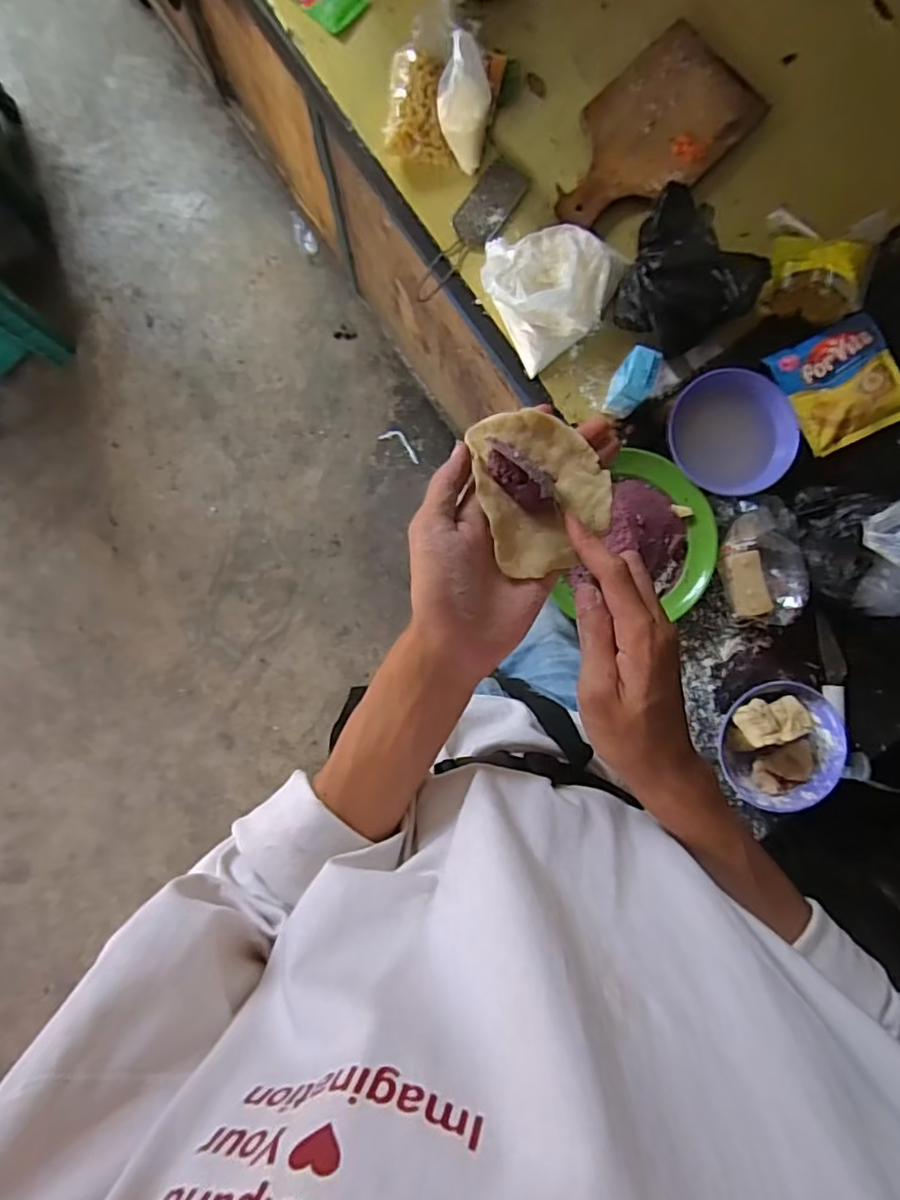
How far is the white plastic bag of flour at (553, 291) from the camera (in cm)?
72.0
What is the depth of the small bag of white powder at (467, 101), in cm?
68.6
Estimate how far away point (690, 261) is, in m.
0.69
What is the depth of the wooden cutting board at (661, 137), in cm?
75.1
